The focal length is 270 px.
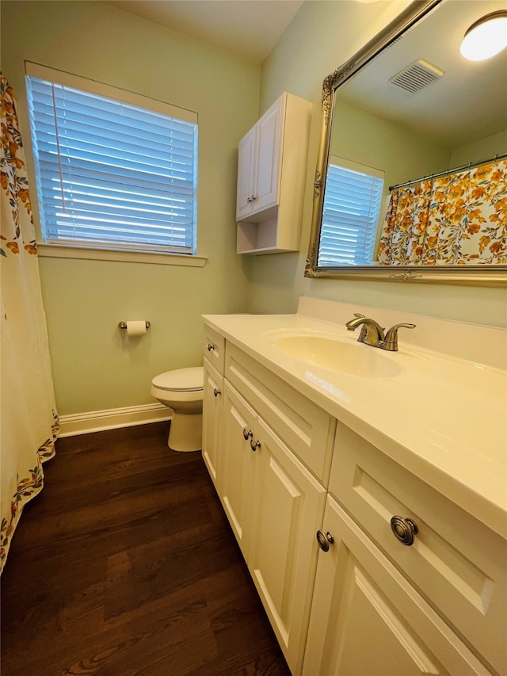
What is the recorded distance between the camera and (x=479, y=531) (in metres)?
0.31

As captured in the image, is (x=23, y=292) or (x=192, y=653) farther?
(x=23, y=292)

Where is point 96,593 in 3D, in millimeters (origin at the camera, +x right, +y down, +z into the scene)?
(-544, 883, 940)

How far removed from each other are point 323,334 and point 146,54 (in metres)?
1.89

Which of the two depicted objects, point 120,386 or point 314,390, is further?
point 120,386

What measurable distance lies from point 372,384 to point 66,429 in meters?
1.98

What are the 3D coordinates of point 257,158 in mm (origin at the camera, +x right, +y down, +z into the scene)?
(20, -1009, 1524)

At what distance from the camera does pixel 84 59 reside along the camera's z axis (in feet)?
4.76

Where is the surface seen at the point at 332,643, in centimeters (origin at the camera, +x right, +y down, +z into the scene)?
(16, 62, 55)

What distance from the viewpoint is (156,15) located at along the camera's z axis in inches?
57.9

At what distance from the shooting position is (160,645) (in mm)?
817

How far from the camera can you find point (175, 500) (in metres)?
1.34

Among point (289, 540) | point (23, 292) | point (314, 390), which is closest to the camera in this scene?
point (314, 390)

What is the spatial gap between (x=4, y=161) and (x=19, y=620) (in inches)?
68.4

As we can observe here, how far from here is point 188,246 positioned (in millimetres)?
1914

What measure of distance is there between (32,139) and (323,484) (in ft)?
6.82

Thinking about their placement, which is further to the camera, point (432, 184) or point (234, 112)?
point (234, 112)

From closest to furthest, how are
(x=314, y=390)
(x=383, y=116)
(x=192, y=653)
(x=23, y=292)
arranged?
(x=314, y=390) < (x=192, y=653) < (x=383, y=116) < (x=23, y=292)

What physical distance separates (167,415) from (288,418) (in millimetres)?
1645

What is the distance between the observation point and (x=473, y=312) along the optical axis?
30.5 inches

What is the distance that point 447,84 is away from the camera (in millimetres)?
813

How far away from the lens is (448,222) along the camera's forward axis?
2.70 ft

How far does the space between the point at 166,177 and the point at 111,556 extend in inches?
79.5
